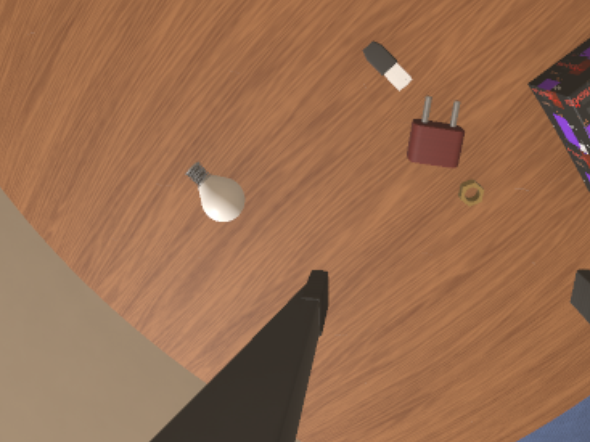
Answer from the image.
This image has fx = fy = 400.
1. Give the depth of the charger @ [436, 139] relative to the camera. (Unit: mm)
Maybe 233 mm.
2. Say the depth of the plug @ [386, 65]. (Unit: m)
Close to 0.229 m.
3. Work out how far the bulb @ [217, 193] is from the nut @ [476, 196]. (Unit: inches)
Around 7.1 in.
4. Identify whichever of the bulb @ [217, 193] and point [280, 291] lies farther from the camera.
Looks like point [280, 291].
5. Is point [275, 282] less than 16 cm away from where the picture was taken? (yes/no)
no
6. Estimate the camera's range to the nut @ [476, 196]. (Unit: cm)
Approximately 26.0 cm.
